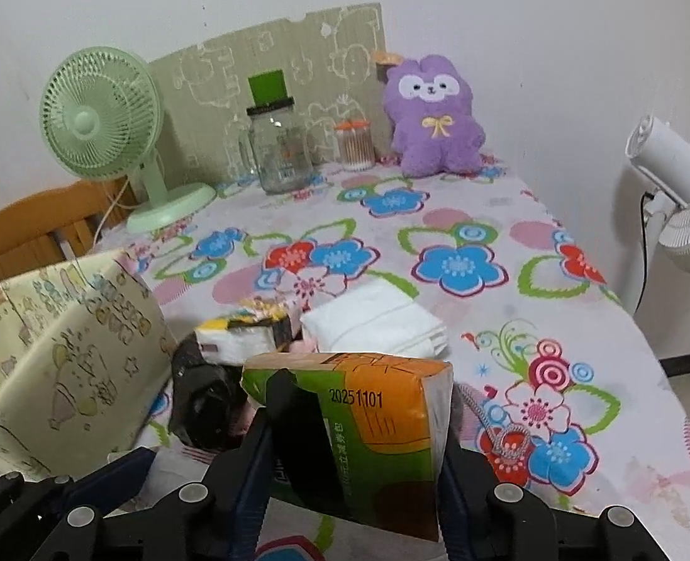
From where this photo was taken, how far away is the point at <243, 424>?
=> Around 20.2 centimetres
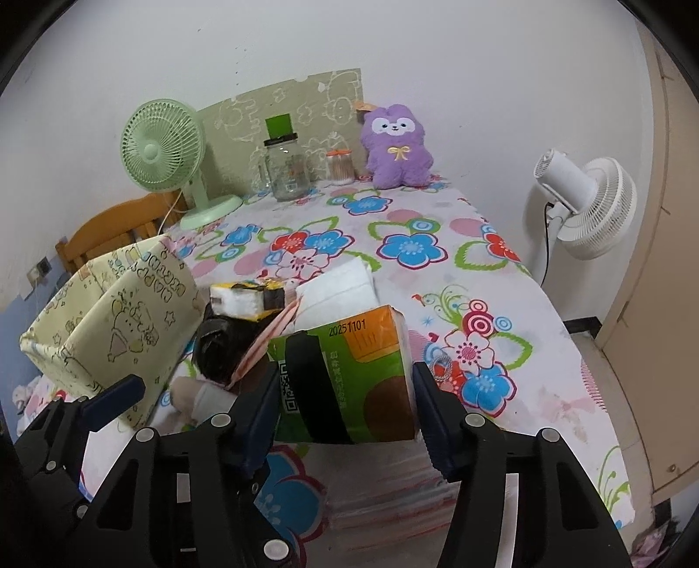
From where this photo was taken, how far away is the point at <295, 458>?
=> Around 13.8 centimetres
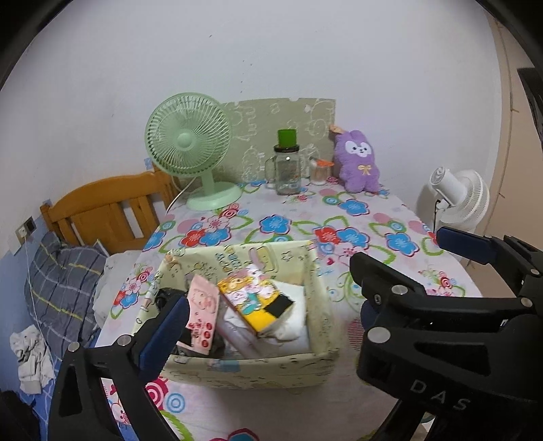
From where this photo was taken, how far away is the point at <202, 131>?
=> Around 40.3 centimetres
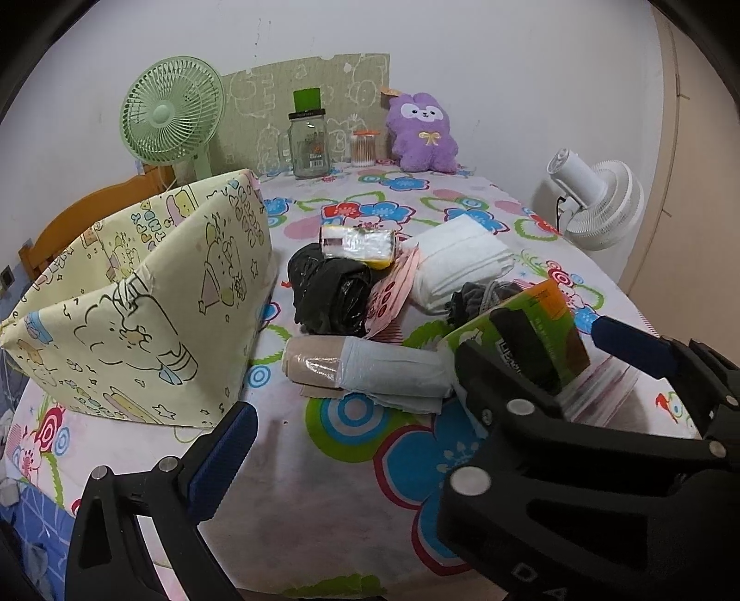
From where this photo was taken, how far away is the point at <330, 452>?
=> Around 12.6 centimetres
